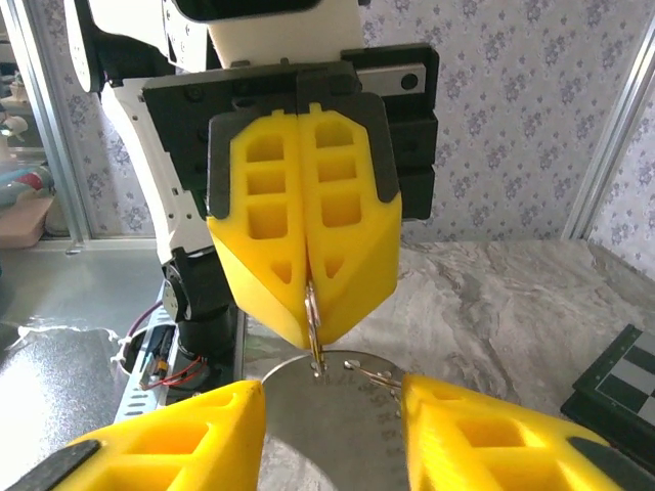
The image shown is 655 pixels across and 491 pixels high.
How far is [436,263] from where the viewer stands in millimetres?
728

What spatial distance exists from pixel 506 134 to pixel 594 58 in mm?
194

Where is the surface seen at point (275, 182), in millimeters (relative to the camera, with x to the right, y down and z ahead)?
(-14, -17, 108)

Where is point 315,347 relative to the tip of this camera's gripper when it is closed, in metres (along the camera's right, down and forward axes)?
(-0.004, -0.012, 0.001)

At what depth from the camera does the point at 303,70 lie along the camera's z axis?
0.129 metres

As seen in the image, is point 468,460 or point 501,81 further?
point 501,81

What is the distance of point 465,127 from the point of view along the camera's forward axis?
0.748 metres

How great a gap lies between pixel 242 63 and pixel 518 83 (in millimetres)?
727

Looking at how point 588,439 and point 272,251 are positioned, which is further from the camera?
point 272,251

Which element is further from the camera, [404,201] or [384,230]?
[404,201]

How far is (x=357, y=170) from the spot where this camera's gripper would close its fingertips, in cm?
5.8

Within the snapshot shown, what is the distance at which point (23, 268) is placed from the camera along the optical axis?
0.637 meters

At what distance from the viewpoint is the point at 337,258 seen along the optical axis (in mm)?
96

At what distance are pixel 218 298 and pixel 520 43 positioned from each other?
2.167ft

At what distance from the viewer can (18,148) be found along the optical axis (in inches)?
38.89

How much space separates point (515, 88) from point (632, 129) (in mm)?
263

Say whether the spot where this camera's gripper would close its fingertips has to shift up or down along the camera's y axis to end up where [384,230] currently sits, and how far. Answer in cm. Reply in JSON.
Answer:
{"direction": "up", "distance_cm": 3.9}

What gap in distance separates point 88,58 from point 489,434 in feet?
1.519

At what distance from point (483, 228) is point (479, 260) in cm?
15.3

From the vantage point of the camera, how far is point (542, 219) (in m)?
0.882

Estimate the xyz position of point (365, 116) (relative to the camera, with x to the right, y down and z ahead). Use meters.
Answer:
(0.011, -0.038, 0.116)

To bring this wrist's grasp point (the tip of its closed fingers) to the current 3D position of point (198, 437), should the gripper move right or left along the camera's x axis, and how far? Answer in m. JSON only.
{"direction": "left", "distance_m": 0.025}

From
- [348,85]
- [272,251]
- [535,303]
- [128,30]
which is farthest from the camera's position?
[535,303]

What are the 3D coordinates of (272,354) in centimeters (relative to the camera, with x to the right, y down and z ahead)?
(-7.2, 13.9, 51.0)

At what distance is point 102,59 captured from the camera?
0.393m

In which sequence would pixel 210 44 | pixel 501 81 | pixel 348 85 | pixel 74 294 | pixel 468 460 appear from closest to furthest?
pixel 468 460 → pixel 348 85 → pixel 210 44 → pixel 74 294 → pixel 501 81

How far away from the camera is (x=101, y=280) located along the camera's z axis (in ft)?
2.039
